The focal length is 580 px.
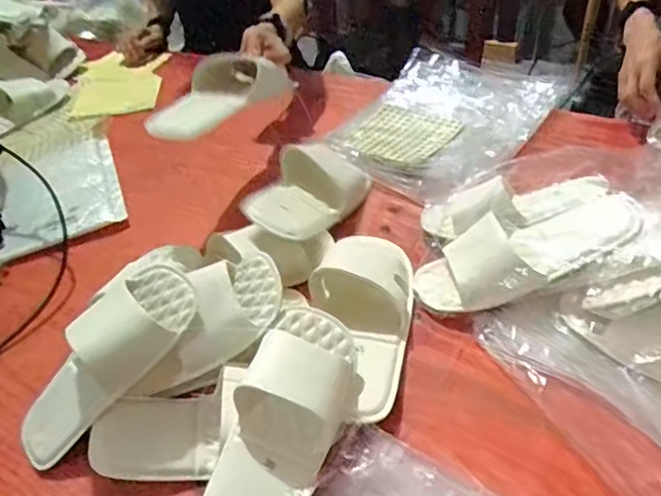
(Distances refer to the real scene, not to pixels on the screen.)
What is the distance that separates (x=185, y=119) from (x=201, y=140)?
0.692 feet

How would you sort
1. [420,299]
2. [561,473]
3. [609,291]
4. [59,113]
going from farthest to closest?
[59,113]
[420,299]
[609,291]
[561,473]

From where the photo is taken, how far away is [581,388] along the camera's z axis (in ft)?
1.856

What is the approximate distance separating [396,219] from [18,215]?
0.545 m

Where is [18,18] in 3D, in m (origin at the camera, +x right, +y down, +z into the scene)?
(-0.669, -0.490, 1.242)

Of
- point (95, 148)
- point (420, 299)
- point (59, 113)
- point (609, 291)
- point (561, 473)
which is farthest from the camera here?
point (59, 113)

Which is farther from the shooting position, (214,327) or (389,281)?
(389,281)

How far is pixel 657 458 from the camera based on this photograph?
1.669 feet

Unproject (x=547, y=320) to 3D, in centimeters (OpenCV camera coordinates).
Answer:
(23.2, 7.8, 62.1)

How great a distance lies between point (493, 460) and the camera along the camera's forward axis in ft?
1.761

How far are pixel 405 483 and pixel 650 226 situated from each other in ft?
1.170

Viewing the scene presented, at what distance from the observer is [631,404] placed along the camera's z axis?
0.542m

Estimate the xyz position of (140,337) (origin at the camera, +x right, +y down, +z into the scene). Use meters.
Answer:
(-0.182, 0.085, 0.554)

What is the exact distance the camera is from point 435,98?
3.333ft

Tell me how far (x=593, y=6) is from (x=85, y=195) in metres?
1.742

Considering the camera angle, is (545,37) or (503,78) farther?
(545,37)

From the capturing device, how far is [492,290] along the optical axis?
2.117ft

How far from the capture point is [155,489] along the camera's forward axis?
1.740 ft

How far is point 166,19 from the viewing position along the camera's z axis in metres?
1.417

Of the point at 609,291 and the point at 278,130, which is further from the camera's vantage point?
the point at 278,130

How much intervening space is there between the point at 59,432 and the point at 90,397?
4.8 centimetres

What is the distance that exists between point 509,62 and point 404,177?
155.8 centimetres

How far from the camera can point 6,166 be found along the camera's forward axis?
91.5 cm
